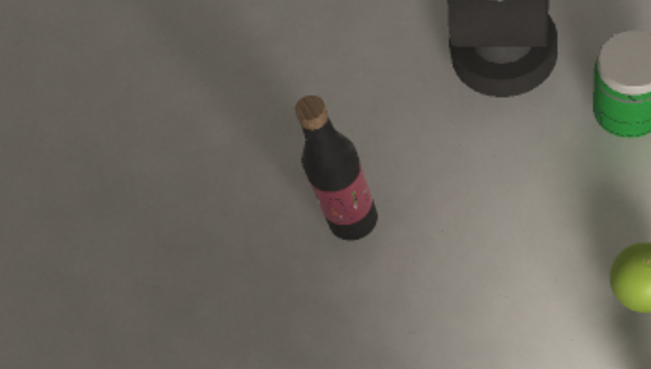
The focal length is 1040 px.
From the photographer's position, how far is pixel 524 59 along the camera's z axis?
50.11 inches

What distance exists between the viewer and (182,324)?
1.23m

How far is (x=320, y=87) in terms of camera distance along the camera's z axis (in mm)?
1356

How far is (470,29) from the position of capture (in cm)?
121.4

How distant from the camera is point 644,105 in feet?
3.82

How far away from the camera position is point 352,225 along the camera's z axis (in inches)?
47.42

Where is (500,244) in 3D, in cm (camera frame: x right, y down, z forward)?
(20.3, 6.9, 119.2)

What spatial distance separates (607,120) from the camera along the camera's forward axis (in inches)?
47.75

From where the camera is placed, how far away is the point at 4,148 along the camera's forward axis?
55.33 inches

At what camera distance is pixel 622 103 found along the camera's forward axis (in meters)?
1.17

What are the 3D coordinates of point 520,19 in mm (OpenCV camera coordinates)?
(224, -189, 1191)
